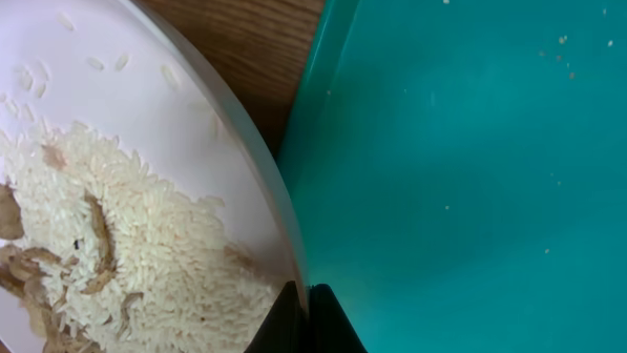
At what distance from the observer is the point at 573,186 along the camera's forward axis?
194 mm

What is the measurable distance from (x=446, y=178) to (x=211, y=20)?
0.592 ft

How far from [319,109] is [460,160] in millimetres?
90

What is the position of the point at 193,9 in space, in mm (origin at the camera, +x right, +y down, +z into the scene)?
(-79, -110, 223)

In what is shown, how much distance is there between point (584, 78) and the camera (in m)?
0.184

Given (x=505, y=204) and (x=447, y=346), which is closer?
(x=505, y=204)

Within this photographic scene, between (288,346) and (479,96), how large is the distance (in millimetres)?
184

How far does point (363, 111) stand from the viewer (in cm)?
21.1

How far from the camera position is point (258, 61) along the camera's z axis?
0.724ft

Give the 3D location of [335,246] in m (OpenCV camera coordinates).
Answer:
(0.015, 0.047, 0.229)

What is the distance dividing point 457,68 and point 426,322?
0.527 feet

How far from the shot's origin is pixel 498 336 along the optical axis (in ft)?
0.714

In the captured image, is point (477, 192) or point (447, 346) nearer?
point (477, 192)

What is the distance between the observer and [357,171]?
0.218 meters

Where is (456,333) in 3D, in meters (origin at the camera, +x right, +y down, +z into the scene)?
(0.094, 0.103, 0.223)

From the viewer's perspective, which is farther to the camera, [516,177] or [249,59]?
[249,59]

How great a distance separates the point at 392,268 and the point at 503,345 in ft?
0.280

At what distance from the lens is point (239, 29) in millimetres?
220

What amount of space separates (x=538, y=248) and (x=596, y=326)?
0.193 ft

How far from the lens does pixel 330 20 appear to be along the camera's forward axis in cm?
19.7

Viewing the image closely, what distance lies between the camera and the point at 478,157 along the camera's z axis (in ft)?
0.662
